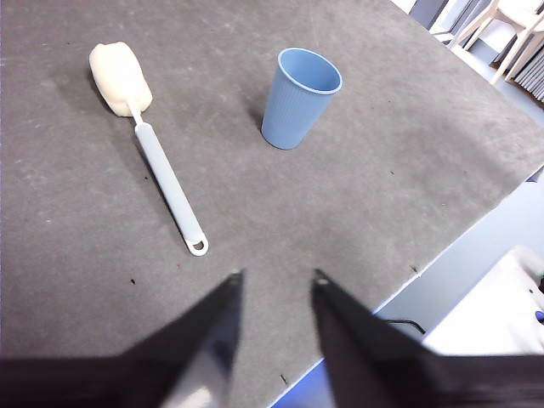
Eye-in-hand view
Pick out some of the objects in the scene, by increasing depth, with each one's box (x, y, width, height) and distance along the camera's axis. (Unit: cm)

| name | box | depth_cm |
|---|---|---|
| white long-handled brush | [89, 42, 119, 214] | 43.4 |
| blue plastic cup | [261, 48, 82, 102] | 50.9 |

